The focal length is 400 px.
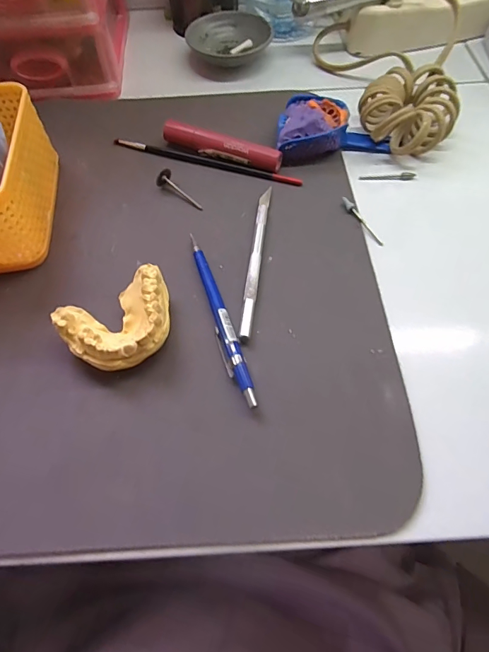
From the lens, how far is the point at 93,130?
369 millimetres

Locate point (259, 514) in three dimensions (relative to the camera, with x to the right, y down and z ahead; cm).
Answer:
(0.8, 9.9, 21.0)

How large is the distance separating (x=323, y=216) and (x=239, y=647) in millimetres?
314

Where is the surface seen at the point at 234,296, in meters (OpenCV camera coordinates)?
(-0.006, -0.020, 0.267)

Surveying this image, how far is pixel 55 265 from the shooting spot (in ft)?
0.964

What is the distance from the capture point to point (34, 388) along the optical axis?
0.242m

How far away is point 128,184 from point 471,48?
40.2cm

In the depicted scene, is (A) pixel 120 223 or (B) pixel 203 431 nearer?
(B) pixel 203 431

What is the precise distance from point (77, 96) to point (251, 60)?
184 millimetres

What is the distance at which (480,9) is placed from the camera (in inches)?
16.40

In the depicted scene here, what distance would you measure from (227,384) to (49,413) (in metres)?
0.104

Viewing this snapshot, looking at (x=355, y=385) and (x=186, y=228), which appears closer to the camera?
(x=355, y=385)

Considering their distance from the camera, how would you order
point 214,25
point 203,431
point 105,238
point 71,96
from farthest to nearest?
point 214,25 → point 71,96 → point 105,238 → point 203,431

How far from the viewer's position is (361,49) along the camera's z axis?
0.425m

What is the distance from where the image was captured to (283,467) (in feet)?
0.717

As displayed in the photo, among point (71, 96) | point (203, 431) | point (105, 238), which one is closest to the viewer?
point (203, 431)

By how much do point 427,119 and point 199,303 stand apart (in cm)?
23.1

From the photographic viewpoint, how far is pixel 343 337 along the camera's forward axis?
0.254 m

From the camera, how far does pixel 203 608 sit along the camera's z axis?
29.7 centimetres

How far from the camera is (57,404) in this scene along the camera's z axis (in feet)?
0.770

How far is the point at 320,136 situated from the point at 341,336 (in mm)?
175

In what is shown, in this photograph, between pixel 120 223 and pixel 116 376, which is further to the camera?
pixel 120 223

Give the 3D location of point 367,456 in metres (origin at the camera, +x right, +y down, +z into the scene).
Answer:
(0.068, 0.072, 0.221)
